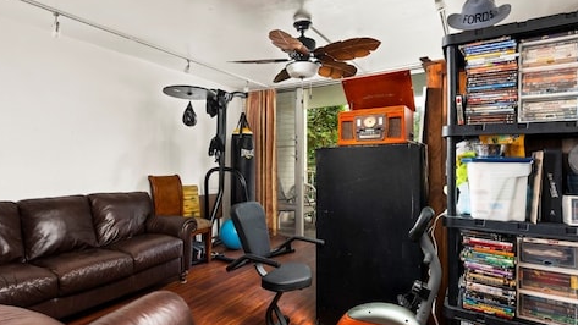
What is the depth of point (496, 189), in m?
1.471
